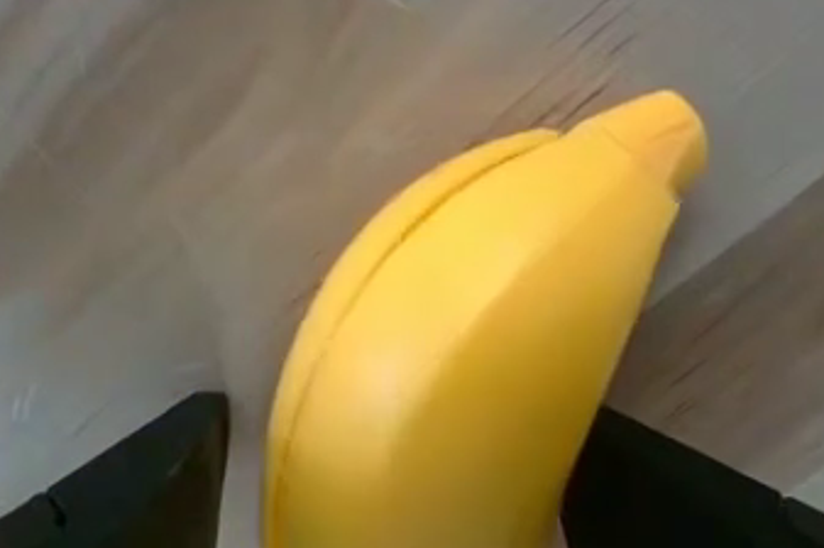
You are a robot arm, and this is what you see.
From this vantage point, how far off is the yellow banana, in centimetres? Number only.

8

how do i move the hand so it points straight at the yellow banana, left/right and up/down
I need it in centimetres. Number only. Use signs: + is right and up.

[0, 2]

